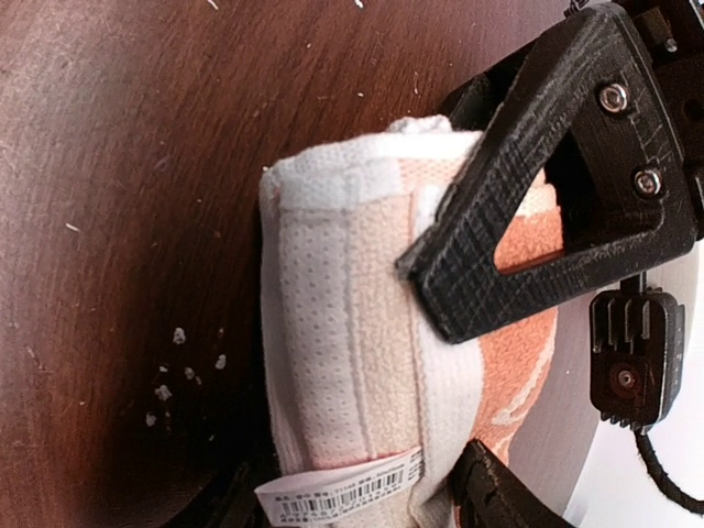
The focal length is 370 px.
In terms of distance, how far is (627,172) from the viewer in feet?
0.225

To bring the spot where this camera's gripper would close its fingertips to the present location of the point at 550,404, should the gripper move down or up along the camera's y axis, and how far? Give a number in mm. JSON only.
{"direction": "down", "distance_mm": 60}

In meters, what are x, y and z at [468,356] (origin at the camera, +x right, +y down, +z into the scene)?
(0.020, 0.017, 0.065)

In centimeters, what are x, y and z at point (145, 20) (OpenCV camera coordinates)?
(-5.0, -5.7, 6.6)

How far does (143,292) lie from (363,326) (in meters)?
0.051

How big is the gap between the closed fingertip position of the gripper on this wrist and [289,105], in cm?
9.9

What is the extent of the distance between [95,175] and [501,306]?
0.086 meters

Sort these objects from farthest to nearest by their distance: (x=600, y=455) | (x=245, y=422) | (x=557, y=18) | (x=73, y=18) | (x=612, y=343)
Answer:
(x=600, y=455), (x=557, y=18), (x=612, y=343), (x=245, y=422), (x=73, y=18)

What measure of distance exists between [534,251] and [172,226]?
7.9 cm

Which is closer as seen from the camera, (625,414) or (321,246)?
(321,246)

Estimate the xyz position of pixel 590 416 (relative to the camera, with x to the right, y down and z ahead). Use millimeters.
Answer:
(301, 200, 390)

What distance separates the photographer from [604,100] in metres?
0.063

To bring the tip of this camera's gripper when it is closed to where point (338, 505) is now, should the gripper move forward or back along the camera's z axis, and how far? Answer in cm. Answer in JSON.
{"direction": "back", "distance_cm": 3.5}

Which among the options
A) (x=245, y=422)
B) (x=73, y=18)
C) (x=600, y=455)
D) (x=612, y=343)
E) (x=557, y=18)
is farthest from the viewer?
(x=600, y=455)

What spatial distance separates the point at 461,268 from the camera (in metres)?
0.060

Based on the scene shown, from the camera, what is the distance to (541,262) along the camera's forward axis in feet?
0.218

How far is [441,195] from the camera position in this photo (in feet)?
0.207

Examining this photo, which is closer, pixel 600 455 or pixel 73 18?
pixel 73 18

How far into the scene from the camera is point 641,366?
0.102 m

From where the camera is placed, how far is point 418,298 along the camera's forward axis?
0.061m

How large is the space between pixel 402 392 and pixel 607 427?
0.607 metres

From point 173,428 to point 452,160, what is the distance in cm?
8.9

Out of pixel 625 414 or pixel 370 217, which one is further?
pixel 625 414

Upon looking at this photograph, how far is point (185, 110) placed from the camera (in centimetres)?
7.6

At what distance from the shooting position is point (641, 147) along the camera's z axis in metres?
0.063

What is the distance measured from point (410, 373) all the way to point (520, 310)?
0.077 feet

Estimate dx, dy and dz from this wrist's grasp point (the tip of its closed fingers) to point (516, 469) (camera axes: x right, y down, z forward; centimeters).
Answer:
(11.7, 10.0, 14.0)
